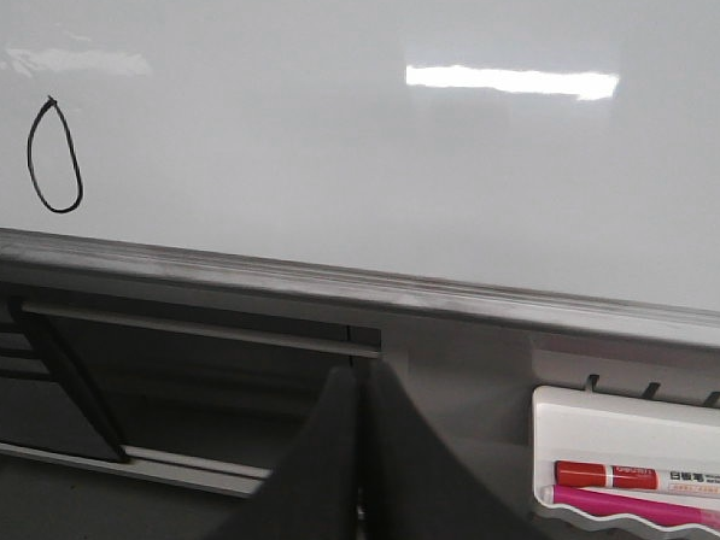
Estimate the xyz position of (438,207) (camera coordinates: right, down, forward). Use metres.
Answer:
(0.041, -0.033, 0.309)

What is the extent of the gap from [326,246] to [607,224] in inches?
5.79

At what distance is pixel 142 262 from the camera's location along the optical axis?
35.1 centimetres

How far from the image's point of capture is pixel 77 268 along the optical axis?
14.17 inches

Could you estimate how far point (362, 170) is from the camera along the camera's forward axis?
0.309 m

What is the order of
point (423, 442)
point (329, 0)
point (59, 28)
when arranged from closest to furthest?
point (423, 442), point (329, 0), point (59, 28)

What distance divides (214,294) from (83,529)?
3.029 feet

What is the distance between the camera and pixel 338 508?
2.77 inches

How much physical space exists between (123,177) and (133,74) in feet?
0.192

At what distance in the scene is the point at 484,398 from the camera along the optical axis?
460 millimetres

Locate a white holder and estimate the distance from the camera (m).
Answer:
(636, 457), 0.409 m

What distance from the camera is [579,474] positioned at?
40.2cm

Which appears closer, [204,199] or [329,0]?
[329,0]

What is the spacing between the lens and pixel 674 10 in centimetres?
24.8

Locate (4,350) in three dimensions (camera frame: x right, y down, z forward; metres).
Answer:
(-0.311, 0.070, 0.526)

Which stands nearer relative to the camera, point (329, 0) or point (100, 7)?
point (329, 0)

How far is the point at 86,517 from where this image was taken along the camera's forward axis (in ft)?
3.530

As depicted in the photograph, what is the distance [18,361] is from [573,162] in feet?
1.631
